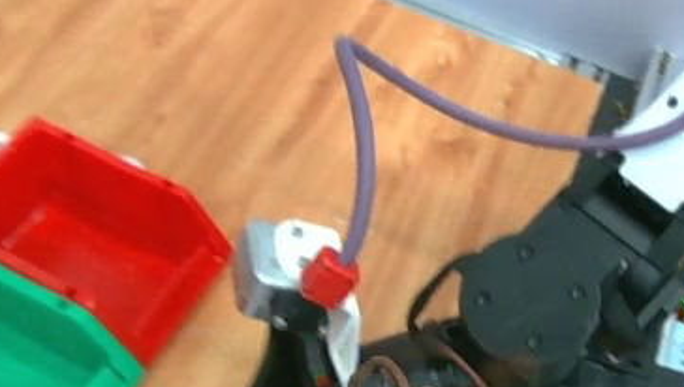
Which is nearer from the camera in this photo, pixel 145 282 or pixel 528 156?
pixel 145 282

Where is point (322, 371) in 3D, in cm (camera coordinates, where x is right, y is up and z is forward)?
(-0.8, -7.9, 35.6)

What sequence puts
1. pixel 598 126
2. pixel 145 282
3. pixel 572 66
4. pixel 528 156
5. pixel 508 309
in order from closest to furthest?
pixel 508 309
pixel 145 282
pixel 528 156
pixel 598 126
pixel 572 66

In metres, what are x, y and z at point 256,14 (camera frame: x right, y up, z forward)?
(-0.085, 0.181, 0.868)

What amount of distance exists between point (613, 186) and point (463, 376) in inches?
4.63

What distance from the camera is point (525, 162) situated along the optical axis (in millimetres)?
780

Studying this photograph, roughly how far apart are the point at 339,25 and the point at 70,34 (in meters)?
0.263

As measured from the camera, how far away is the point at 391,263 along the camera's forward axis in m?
0.697

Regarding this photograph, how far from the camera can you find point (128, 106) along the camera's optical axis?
776 mm

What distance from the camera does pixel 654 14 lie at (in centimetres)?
87.1

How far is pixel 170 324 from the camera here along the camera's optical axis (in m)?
0.605

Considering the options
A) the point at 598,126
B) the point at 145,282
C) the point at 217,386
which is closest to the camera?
the point at 217,386

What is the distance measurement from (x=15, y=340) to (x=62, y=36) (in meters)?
0.330

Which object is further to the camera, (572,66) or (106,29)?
(572,66)

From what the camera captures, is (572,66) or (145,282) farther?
(572,66)

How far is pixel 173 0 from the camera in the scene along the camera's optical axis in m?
0.868

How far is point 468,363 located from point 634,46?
0.665 meters

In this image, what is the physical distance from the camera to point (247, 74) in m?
0.816

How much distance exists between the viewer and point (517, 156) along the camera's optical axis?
0.784 m

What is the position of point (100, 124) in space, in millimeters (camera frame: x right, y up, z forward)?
(-214, 59, 758)

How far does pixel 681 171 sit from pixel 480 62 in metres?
0.498

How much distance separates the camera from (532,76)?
2.808 ft

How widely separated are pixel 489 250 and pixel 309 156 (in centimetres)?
43.5
